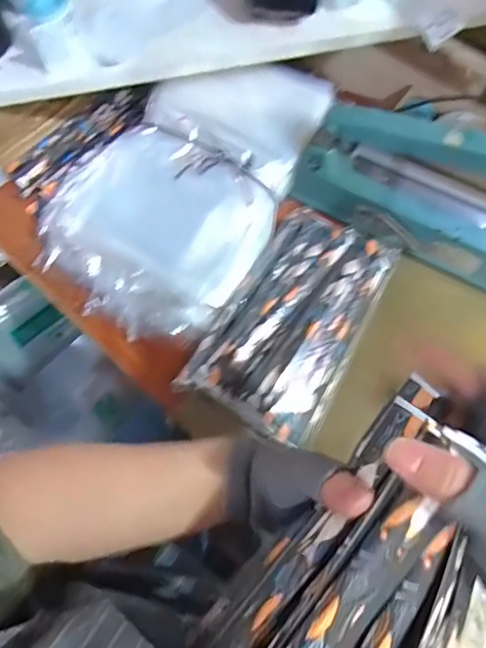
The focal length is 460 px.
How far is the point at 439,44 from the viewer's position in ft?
1.732

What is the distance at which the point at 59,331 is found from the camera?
2.845 ft

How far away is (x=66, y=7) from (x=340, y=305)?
424mm

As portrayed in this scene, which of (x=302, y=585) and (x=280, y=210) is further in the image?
(x=280, y=210)

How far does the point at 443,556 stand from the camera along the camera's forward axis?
0.213 meters

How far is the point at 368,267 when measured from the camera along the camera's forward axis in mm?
503

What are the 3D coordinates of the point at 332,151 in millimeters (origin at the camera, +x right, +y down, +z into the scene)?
(100, -193, 512)

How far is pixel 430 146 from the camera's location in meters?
0.447

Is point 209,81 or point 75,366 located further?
point 75,366

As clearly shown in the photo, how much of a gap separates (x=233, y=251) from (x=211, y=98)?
20.8cm

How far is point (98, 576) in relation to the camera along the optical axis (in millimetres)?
421

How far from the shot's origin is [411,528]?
21.5cm

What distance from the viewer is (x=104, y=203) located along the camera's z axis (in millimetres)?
503

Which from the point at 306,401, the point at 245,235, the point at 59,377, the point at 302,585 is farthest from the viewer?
the point at 59,377

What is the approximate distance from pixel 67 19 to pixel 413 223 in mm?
426

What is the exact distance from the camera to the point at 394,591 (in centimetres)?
21.5

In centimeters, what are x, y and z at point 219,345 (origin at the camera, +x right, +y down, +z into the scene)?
(-2.4, 2.3, 47.6)

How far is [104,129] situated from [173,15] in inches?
6.40

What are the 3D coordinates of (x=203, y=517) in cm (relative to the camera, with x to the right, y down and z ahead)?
(-2.7, 13.3, 31.5)

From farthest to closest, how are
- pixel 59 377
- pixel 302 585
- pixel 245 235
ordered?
pixel 59 377 > pixel 245 235 > pixel 302 585

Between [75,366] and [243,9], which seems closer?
[243,9]

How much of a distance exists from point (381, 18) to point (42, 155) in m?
0.449

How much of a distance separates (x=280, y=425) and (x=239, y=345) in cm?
9.0
